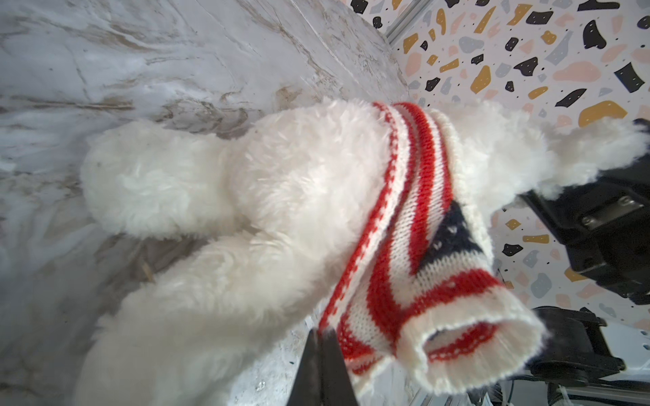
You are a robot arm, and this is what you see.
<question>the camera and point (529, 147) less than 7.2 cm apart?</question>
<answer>no</answer>
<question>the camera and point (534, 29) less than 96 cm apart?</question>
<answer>yes</answer>
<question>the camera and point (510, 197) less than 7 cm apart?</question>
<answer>no</answer>
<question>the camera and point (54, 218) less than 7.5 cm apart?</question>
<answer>no</answer>
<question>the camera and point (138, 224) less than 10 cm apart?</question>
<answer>no</answer>
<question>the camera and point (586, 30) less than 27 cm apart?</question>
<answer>no</answer>
